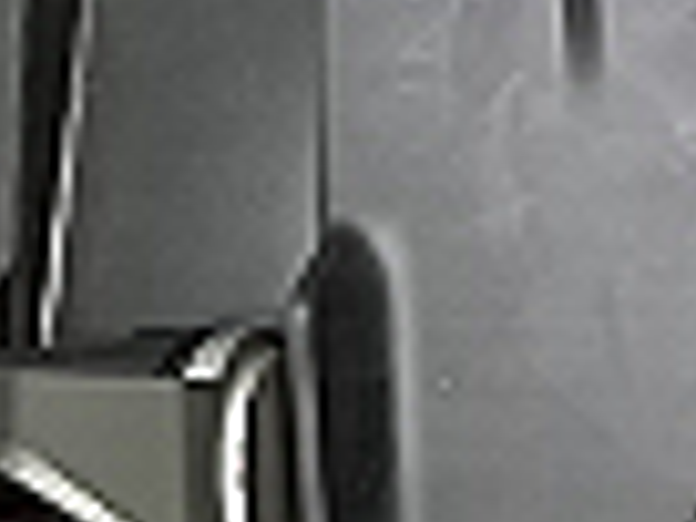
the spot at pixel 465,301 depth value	41.9 cm
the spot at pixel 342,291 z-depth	42.6 cm
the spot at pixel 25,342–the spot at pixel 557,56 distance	33.2 cm
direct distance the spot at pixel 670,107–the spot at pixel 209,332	22.3 cm
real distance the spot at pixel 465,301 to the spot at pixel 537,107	9.6 cm
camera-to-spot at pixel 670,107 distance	40.5 cm
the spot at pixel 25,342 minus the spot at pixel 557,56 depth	11.2 cm
